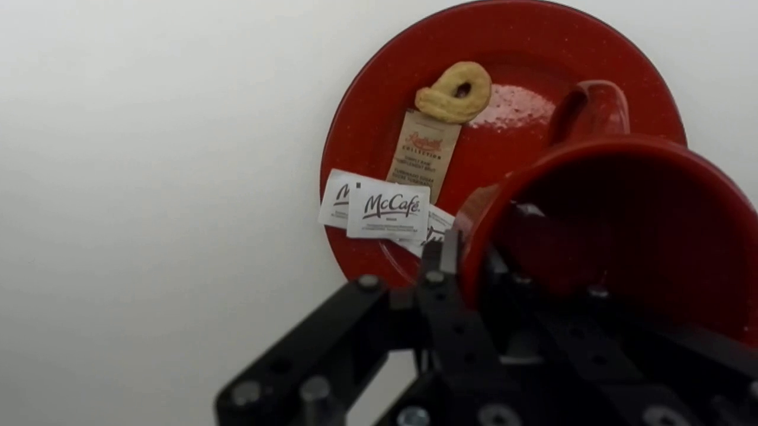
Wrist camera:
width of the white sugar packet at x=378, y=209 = 0.04 m.
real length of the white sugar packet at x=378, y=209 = 0.06 m.
